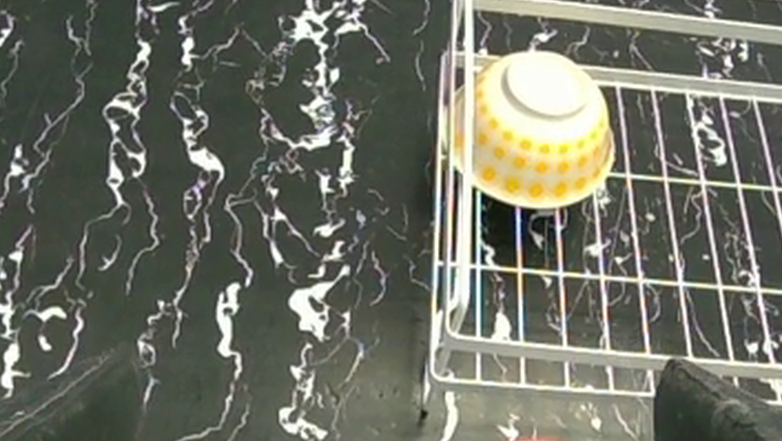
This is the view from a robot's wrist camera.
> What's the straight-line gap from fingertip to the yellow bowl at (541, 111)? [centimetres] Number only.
41.9
